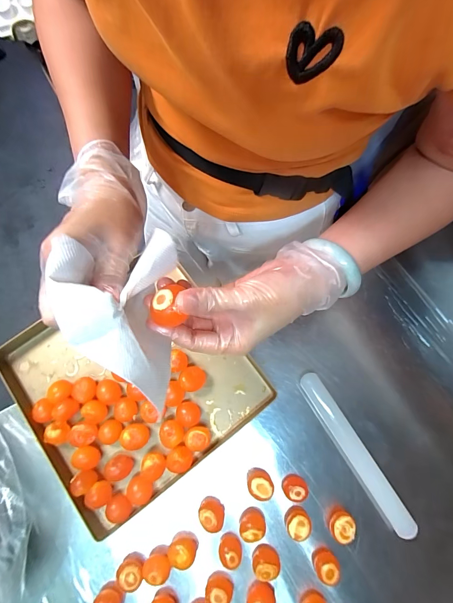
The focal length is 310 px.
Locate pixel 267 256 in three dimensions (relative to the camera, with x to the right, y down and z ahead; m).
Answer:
(0.064, -0.069, 0.479)

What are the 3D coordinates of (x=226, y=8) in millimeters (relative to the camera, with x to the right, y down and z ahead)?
(0, -149, 159)

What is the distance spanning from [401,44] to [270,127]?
0.272 feet

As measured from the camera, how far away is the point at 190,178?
1.167ft

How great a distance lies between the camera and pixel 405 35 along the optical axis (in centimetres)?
14.4

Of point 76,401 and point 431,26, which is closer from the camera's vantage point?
point 431,26

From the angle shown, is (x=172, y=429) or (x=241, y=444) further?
(x=241, y=444)

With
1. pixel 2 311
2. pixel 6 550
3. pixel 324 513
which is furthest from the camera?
pixel 2 311

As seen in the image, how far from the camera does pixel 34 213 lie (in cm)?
151.1

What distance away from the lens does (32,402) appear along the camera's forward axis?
0.432 m

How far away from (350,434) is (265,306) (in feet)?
0.913

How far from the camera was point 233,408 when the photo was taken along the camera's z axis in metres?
0.429

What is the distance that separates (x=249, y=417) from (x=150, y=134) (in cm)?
37.2

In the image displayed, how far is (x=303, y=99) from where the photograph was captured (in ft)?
0.582

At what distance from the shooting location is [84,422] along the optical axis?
40.6 centimetres

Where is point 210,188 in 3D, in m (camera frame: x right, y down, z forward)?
(-0.018, -0.128, 0.356)

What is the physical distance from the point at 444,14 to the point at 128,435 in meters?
0.452

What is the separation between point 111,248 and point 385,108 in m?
0.195

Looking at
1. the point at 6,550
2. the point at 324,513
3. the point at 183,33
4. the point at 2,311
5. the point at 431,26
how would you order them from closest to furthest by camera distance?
1. the point at 431,26
2. the point at 183,33
3. the point at 6,550
4. the point at 324,513
5. the point at 2,311

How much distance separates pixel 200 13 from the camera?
0.161 m

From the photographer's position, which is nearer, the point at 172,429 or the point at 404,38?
the point at 404,38

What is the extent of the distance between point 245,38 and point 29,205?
5.552ft

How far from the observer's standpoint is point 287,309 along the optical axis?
0.783 feet
